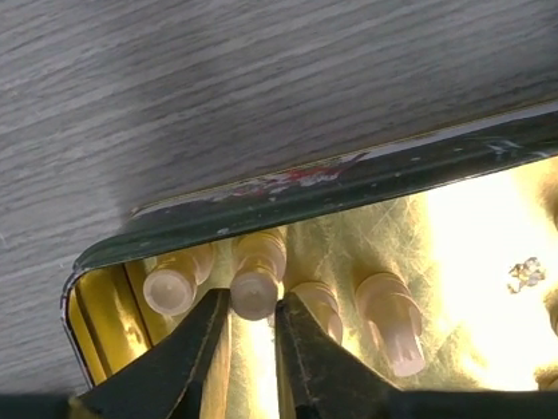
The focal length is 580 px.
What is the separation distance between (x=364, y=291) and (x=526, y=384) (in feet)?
0.219

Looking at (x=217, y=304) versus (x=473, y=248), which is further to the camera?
(x=473, y=248)

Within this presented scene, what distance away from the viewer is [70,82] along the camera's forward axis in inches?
6.79

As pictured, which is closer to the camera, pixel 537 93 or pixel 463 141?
pixel 463 141

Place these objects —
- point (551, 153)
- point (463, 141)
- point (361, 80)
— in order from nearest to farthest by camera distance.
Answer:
point (551, 153), point (463, 141), point (361, 80)

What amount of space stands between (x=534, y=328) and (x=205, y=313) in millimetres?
119

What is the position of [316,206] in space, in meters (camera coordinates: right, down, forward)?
(0.008, 0.000, 0.127)

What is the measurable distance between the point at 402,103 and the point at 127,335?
0.104 metres

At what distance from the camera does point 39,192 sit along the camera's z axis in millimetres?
181

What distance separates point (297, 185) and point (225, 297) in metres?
0.034

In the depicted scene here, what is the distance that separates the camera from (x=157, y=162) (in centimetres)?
17.8

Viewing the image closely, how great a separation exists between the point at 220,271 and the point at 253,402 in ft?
0.162

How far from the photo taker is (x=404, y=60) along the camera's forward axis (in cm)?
16.9

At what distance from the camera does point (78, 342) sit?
13.2cm

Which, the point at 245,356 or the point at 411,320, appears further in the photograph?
the point at 245,356

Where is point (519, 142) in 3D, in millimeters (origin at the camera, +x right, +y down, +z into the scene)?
(54, -15, 131)

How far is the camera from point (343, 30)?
0.550 ft

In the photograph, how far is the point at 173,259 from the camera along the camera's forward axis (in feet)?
0.509

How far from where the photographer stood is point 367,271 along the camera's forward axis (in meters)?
0.182

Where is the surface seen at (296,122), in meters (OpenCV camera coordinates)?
(0.005, -0.026, 0.174)

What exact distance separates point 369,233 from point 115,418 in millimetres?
122

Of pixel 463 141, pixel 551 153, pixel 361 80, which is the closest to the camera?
pixel 551 153

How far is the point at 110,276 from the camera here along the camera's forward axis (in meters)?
0.154
